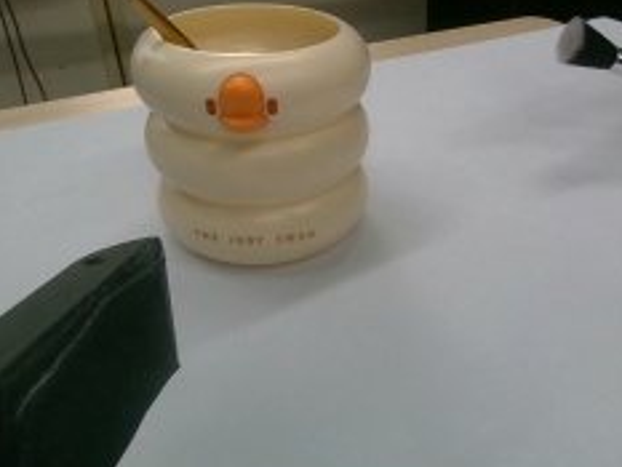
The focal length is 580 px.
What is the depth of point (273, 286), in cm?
25.8
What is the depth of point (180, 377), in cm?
21.4
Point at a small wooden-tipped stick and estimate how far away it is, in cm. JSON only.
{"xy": [174, 38], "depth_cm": 23.1}
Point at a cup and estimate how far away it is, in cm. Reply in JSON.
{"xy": [257, 129], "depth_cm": 22.2}
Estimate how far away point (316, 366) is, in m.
0.222
